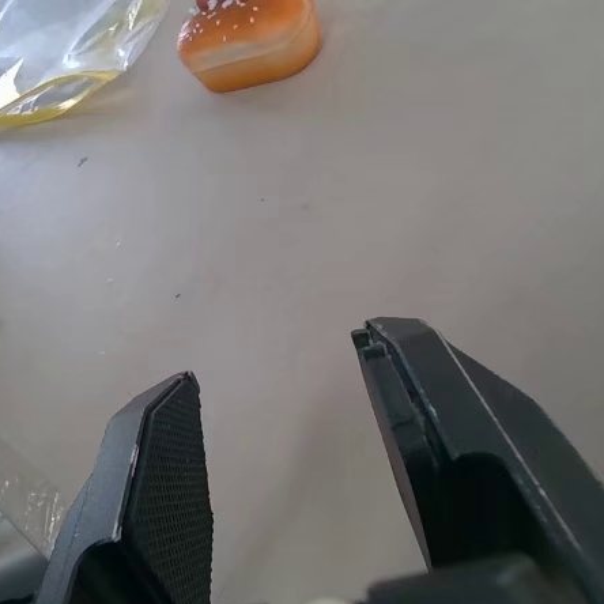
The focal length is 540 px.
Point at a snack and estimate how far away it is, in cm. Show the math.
Location: (249, 42)
Endpoints: (177, 46), (321, 46)
Apparent size = 321 - 177 = 144 px
Actual size ≈ 7.5 cm
Depth = focal length * actual size / apparent size = 540 * 7.5 / 144 = 28.1 cm
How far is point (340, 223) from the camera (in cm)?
21.2
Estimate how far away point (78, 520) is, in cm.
6.8
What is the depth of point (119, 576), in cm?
6.4
